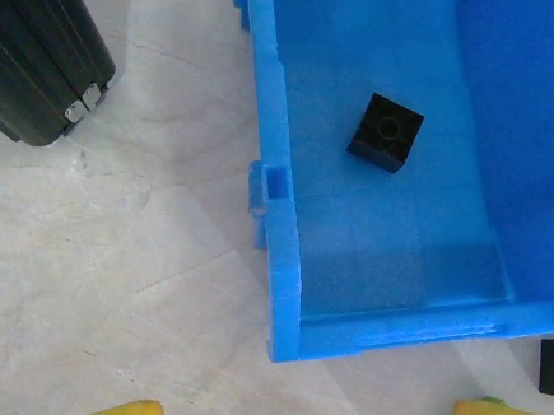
Q1. Tell me the distance between the camera and the spot at column 171, row 83. (in cm) Leave out the unit.
A1. 30.5

Q2. Tell me the distance between the camera and the black flat case at pixel column 5, row 35. (in cm) Leave out the unit.
A2. 19.9

Q3. Tell me the distance between the camera and the spot at column 274, row 129. (in cm) Leave out the unit.
A3. 18.5

Q4. Tell me the distance between the camera and the spot at column 366, row 261. (in cm) Leave out the unit.
A4. 28.4

